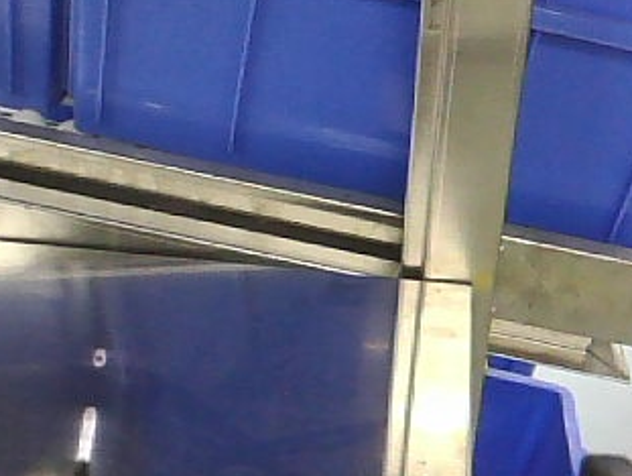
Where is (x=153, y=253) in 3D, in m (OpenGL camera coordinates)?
(-0.115, -0.011, -0.718)

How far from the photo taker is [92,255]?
0.699m

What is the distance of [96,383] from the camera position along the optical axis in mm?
571

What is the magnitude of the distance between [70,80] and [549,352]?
42.7cm

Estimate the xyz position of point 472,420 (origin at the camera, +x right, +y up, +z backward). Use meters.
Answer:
(0.087, -0.101, -0.556)

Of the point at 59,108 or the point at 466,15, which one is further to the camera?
the point at 59,108

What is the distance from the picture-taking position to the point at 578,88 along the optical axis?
0.714 metres

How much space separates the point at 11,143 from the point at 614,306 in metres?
0.453

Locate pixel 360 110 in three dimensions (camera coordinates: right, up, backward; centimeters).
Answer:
(3.3, 9.3, -73.9)

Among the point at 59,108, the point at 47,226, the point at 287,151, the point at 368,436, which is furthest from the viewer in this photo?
the point at 59,108

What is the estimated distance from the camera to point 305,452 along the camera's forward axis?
0.526m

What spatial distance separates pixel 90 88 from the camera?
762mm

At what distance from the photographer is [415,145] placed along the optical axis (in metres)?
0.648

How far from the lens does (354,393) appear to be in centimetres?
57.1

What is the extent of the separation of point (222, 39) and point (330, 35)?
77 mm

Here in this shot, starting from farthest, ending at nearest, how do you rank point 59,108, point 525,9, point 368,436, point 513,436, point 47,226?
point 513,436 > point 59,108 > point 47,226 > point 525,9 > point 368,436

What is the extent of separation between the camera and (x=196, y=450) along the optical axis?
52.4 centimetres

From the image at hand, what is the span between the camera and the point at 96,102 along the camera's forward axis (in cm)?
76.6

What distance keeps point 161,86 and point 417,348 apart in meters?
0.287

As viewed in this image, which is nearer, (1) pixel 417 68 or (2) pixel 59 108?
(1) pixel 417 68

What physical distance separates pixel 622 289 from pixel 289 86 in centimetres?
28.5
